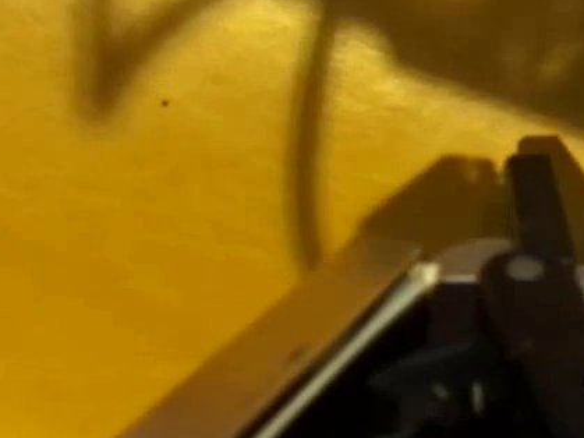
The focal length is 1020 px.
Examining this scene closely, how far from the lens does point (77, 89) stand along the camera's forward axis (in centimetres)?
20.1

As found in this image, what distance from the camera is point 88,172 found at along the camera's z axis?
0.666ft

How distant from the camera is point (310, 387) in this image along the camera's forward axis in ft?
0.357

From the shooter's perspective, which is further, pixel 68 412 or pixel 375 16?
pixel 68 412

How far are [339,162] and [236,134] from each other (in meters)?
0.020

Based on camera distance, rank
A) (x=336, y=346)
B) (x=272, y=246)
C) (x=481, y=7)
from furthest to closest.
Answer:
(x=272, y=246) → (x=481, y=7) → (x=336, y=346)

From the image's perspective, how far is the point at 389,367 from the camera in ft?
0.395

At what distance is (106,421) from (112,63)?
0.226 ft

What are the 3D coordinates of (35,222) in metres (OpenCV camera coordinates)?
(-0.048, 0.000, 0.208)

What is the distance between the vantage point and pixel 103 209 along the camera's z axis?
203 millimetres

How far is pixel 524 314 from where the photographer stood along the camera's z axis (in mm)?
116

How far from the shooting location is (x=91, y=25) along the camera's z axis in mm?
198

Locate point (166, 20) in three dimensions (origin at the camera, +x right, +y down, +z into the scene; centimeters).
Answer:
(-2.3, -3.7, 19.3)

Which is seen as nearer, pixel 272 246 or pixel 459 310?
pixel 459 310

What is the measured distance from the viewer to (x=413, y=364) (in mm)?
120

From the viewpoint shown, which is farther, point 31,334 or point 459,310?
point 31,334

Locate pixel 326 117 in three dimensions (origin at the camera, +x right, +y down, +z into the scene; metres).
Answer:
(0.006, -0.018, 0.187)

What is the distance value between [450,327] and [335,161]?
0.065m

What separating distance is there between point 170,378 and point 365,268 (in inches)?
3.34

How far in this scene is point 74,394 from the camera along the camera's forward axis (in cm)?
21.1

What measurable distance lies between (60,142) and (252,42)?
0.140ft

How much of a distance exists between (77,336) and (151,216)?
28 millimetres

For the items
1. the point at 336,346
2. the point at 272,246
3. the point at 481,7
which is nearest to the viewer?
the point at 336,346
